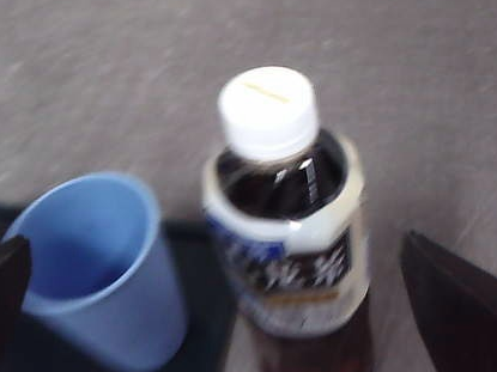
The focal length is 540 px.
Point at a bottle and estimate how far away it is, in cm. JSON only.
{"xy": [284, 186], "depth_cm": 18.1}
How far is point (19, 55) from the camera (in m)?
0.617
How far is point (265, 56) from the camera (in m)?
0.530
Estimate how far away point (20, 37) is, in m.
0.644
